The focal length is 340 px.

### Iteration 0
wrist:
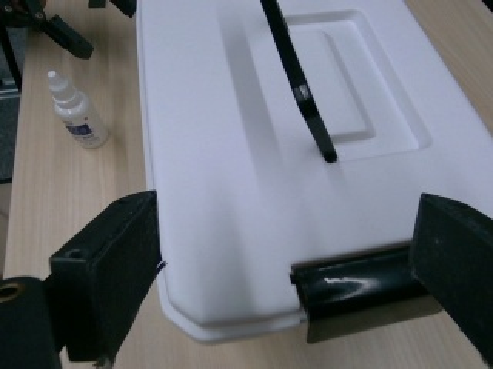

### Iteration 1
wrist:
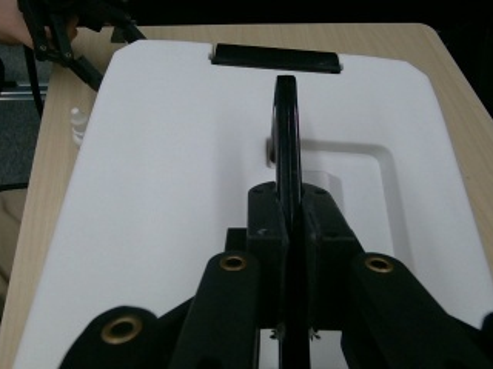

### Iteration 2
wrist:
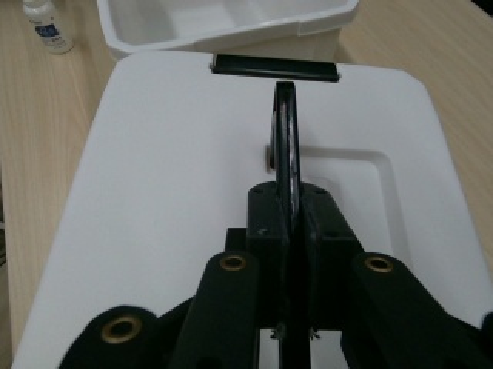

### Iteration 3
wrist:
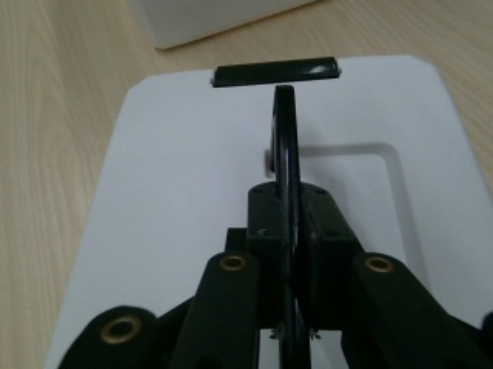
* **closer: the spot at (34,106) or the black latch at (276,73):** the black latch at (276,73)
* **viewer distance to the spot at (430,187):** 16 centimetres
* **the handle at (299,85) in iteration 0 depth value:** 13 centimetres
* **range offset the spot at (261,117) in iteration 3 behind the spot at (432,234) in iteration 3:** 2 centimetres
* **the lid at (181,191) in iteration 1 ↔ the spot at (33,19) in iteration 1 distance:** 32 centimetres
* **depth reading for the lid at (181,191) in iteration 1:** 14 centimetres
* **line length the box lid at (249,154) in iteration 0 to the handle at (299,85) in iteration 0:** 4 centimetres
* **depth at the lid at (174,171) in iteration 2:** 16 centimetres
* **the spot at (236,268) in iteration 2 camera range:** 7 centimetres
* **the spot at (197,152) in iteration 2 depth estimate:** 17 centimetres
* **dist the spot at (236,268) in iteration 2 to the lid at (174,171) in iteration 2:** 10 centimetres
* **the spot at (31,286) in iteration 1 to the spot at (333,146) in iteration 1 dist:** 31 centimetres
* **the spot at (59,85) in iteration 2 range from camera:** 37 centimetres
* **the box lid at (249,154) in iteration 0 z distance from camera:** 16 centimetres
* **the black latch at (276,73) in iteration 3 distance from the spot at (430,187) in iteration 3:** 10 centimetres
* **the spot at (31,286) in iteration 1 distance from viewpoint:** 31 centimetres
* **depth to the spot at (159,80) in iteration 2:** 18 centimetres
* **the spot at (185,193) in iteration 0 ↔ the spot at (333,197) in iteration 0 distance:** 7 centimetres
